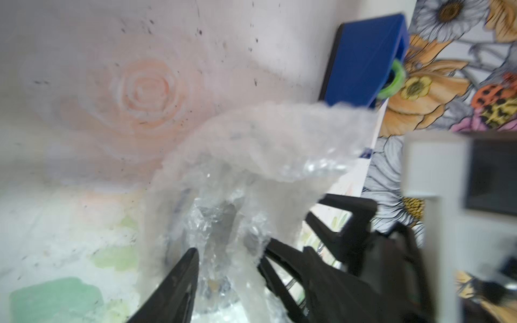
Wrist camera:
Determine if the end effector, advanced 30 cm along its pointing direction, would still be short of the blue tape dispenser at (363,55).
No.
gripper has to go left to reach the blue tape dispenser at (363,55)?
No.
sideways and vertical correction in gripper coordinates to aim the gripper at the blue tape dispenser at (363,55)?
Right: 12.2 cm and up: 9.1 cm.
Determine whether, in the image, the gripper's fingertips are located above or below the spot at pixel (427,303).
Above.
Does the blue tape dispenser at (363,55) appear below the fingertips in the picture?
No.
